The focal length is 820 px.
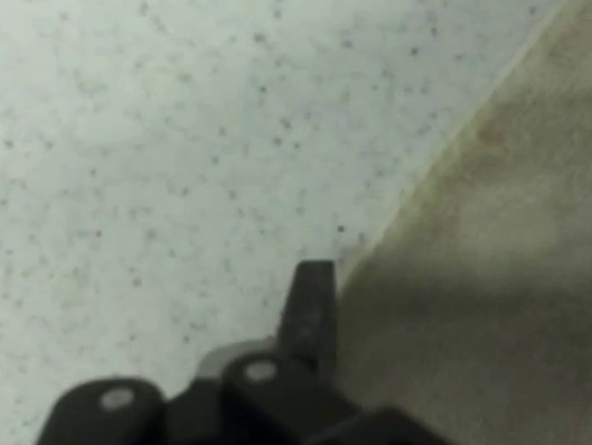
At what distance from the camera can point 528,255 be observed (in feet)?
0.562

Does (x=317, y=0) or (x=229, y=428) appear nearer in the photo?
(x=229, y=428)

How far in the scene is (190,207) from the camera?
0.177 meters

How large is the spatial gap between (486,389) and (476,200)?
46 millimetres

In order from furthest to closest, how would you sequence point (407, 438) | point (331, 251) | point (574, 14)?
point (331, 251), point (574, 14), point (407, 438)

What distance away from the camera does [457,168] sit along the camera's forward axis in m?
0.166

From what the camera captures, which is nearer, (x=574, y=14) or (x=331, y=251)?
(x=574, y=14)

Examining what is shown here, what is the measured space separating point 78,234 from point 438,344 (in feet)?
0.267

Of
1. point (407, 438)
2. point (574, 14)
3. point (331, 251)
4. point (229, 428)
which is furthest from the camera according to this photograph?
point (331, 251)

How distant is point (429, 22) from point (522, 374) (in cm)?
8.1

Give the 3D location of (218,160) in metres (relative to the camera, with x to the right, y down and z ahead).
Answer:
(-0.016, -0.013, 0.173)

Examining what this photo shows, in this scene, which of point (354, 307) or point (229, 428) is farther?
point (354, 307)

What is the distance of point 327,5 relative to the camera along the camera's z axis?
0.519ft

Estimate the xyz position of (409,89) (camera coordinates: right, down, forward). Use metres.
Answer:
(0.023, -0.027, 0.162)

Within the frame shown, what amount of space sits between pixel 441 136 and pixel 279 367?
68 mm

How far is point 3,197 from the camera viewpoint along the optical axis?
0.182m

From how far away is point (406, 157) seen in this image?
0.167 metres

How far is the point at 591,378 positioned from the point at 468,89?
72mm

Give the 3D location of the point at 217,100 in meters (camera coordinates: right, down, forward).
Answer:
(-0.016, -0.025, 0.168)

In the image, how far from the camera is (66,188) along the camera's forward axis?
17.9 centimetres

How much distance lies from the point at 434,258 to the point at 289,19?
5.8cm

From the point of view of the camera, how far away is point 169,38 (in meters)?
0.164

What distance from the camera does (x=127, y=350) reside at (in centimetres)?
19.2
